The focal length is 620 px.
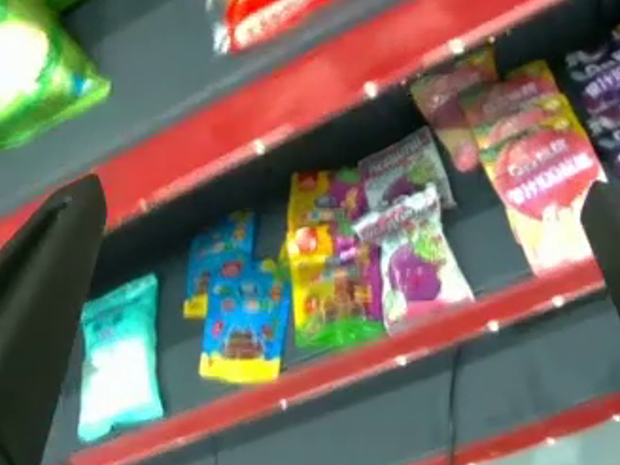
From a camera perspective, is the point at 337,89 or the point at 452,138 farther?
the point at 452,138

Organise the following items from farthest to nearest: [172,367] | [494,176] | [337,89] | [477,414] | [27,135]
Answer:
[477,414] → [172,367] → [494,176] → [27,135] → [337,89]

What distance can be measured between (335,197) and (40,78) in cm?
44.6

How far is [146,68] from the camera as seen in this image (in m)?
0.449

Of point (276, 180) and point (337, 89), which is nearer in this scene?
point (337, 89)

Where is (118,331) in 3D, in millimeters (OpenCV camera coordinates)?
(-272, 141, 885)

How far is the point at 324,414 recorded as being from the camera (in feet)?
3.631

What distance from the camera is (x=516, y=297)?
2.259 feet

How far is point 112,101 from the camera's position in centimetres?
44.9

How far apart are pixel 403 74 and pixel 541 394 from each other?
2.480 feet

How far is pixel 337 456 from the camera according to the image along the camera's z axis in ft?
3.489

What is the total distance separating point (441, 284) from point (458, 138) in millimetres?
200

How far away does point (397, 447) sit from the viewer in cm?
103.2

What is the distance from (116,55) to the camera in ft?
1.580

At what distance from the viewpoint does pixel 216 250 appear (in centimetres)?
85.6

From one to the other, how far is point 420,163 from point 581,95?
7.97 inches

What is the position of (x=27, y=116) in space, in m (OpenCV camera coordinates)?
(-0.213, -0.087, 0.468)

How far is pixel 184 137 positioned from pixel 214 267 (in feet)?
1.492

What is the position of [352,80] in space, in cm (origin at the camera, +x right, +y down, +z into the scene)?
(2.6, -9.2, 38.1)

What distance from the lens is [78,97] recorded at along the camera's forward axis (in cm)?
46.2

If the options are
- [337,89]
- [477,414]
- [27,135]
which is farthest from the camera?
[477,414]

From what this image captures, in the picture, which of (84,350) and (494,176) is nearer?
(494,176)

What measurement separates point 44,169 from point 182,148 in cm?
11.1
